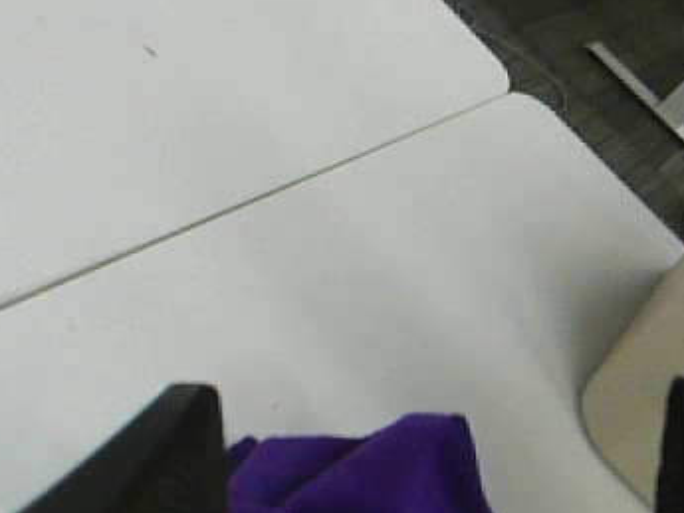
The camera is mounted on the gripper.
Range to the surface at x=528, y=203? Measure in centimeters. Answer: 55.1
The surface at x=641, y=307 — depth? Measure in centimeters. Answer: 53.3
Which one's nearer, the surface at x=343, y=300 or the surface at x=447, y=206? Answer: surface at x=343, y=300
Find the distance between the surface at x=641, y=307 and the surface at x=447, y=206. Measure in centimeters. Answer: 12.5
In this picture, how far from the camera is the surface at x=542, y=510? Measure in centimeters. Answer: 42.2
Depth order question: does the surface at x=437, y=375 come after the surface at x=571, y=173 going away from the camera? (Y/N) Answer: N.
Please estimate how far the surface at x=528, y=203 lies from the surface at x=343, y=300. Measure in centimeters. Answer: 16.0
